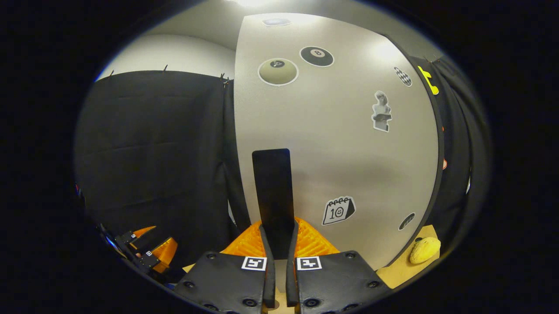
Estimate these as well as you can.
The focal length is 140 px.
Let me check the distance from the surface at <332, 137> to the surface at <172, 136>. Measure in cm. Round it. Say it as you would aloud.

Fifty-five centimetres.

How far is the surface at <273, 194> from where the picture was taken? Measure in cm. Round it. Say it as you would aloud.

Twelve centimetres.

Does the gap between the lens and the surface at <319, 73> exceed 30 centimetres? Reply YES or NO.

NO.

Distance of the surface at <332, 137> from the lens? Measure in cm. Round it. Say it as you would aloud.

Fourteen centimetres.

Give the depth of the surface at <172, 136> relative to the camera. Measure in cm. Round it. Say it as you would aloud.

Forty-one centimetres.

What depth would a depth sensor at the camera report for the surface at <331, 93>? Measure in cm. Round it. Say it as you would aloud.

Fourteen centimetres.

